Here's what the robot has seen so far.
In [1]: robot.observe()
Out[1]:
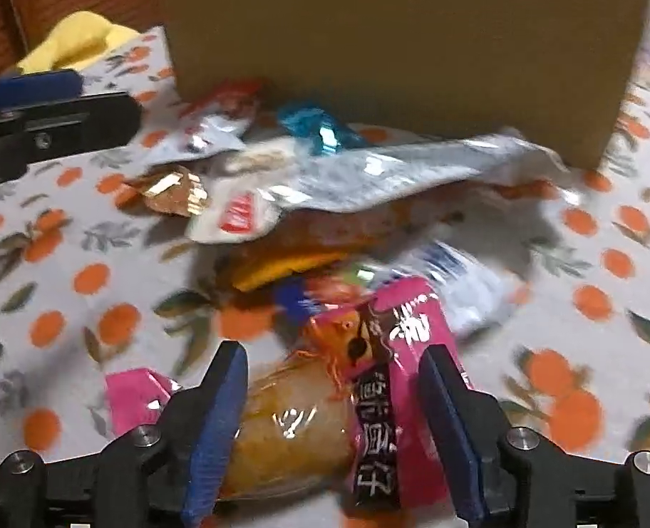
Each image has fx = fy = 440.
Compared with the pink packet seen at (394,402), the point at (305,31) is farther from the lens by 4.5 inches.
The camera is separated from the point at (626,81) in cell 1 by 7.1 inches.
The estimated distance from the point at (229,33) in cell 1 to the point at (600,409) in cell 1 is 11.3 inches.
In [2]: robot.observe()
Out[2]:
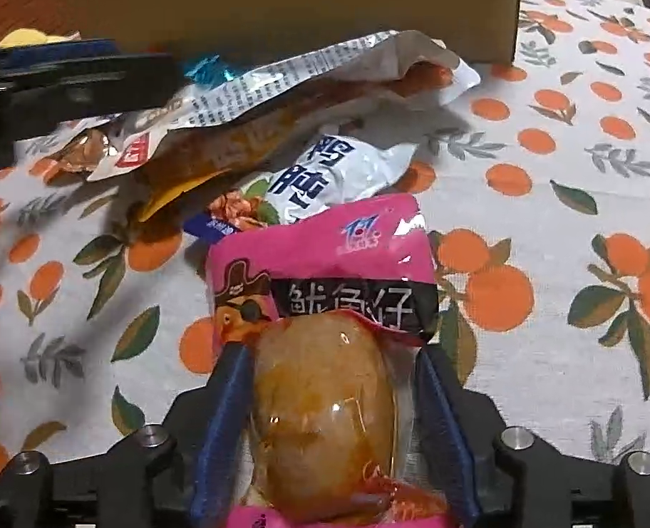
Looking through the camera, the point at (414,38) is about 6.4 inches away.
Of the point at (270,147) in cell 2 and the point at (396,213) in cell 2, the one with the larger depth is the point at (270,147) in cell 2.
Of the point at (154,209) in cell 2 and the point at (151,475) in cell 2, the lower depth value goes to the point at (151,475) in cell 2.
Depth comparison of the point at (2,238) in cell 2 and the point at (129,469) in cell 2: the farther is the point at (2,238) in cell 2.
